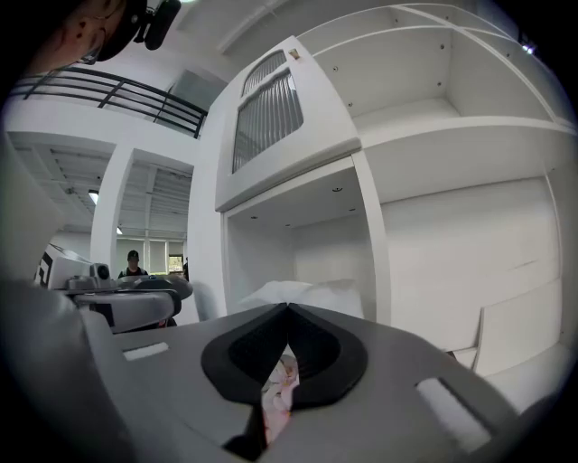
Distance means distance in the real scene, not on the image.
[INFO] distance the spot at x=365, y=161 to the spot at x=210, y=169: 128.6 centimetres
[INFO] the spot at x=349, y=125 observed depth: 12.3 centimetres
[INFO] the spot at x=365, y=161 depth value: 12.9 centimetres
